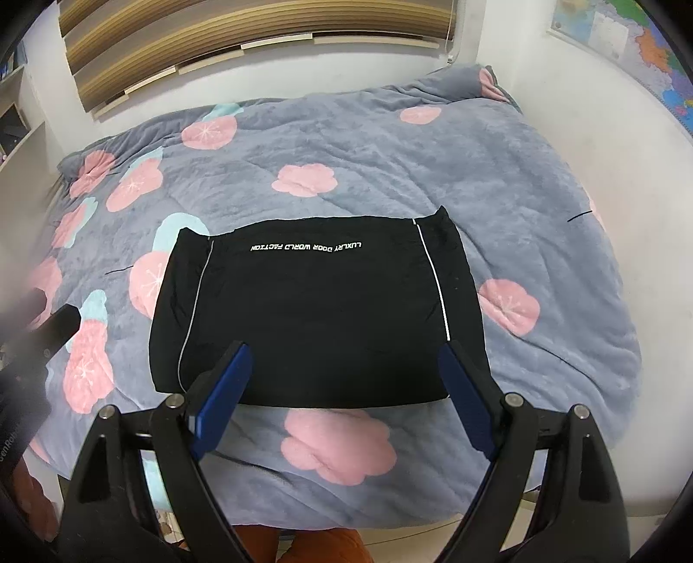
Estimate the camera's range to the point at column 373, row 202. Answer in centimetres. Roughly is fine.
Close to 52 centimetres.
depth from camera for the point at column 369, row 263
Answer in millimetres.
422 millimetres, roughly.
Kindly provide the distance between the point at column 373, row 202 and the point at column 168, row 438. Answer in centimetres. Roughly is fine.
~52 centimetres
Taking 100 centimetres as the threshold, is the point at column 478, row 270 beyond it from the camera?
no
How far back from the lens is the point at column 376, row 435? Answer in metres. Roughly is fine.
About 0.30 metres.
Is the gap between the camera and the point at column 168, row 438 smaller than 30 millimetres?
no
